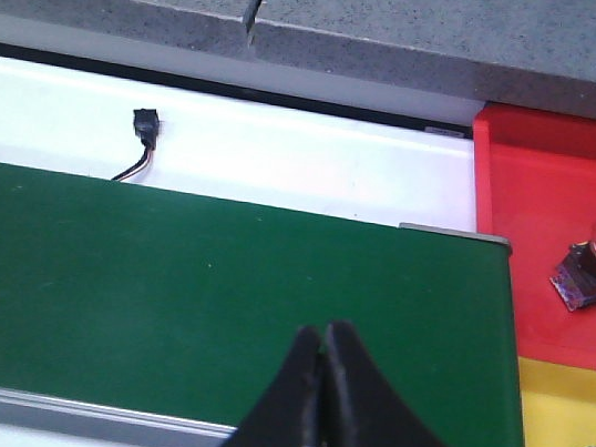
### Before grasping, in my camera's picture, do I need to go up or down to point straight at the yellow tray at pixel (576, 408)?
Down

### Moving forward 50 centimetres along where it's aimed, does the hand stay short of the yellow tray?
No

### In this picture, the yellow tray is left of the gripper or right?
Right

